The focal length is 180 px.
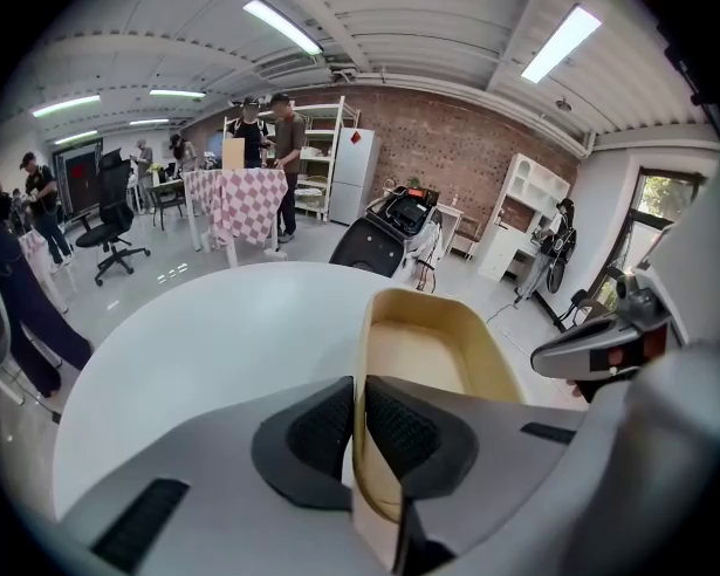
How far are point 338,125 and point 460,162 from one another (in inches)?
74.24

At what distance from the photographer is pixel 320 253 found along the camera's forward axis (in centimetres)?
178.5

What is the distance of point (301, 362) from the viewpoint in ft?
0.496

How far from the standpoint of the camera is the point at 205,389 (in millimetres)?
108

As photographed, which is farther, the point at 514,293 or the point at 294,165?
the point at 514,293

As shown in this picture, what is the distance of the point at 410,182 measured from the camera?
102.31 inches

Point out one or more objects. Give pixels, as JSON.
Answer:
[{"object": "container", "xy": [429, 354]}]

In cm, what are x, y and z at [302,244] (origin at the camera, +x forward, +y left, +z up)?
(189.3, 63.9, 49.3)

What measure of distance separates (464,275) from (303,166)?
3.261 meters

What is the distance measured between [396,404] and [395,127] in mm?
3448

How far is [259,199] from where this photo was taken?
1150 millimetres

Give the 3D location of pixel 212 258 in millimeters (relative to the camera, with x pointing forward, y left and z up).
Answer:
(1326, 1347, 278)

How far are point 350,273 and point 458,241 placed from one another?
3073 millimetres

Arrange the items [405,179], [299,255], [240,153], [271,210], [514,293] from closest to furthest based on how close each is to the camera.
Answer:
[240,153], [271,210], [299,255], [514,293], [405,179]

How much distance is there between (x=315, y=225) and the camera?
250.2 cm

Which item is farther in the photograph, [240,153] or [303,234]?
[303,234]

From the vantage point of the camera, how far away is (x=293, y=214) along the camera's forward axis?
5.813 ft

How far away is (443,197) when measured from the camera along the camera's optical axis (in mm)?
2538
